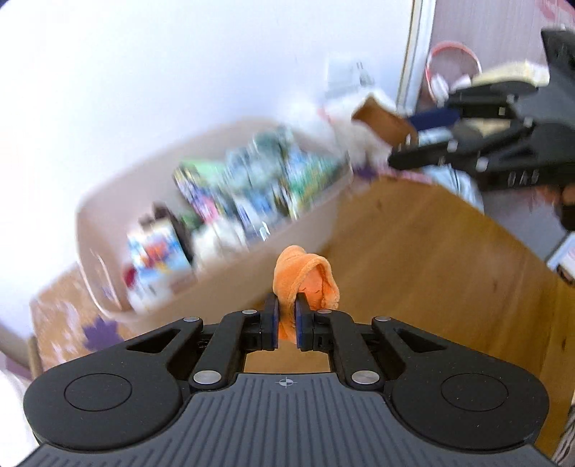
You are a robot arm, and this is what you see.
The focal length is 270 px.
Q1. Of the spot at pixel (217,60) and the spot at pixel (423,160), is the latter farther from the camera?
(A) No
(B) Yes
A1. (A) No

Q2. does the spot at pixel (300,69) exceed 0.3 m in distance from the camera
(A) No
(B) Yes
A2. (B) Yes

Q3. Camera-to-spot at pixel (57,209) range?
(A) 0.405 m
(B) 0.276 m
(C) 0.592 m
A3. (B) 0.276 m

Q4. The spot at pixel (302,13) is how far from the spot at pixel (423,160)?
(A) 0.574 m
(B) 0.384 m
A4. (B) 0.384 m

Q5. Find the depth of the spot at pixel (302,13).
(A) 2.228 m
(B) 1.202 m
(C) 0.350 m
(D) 0.648 m
A5. (C) 0.350 m

Q6. So how far away from us is the spot at pixel (73,184) in this picture?
(A) 0.469 m
(B) 0.280 m
A6. (B) 0.280 m

Q7. How far apart are the spot at pixel (300,69) and the spot at pixel (57,209) in real space, point to point?
(A) 0.294 m
(B) 0.477 m
A7. (B) 0.477 m

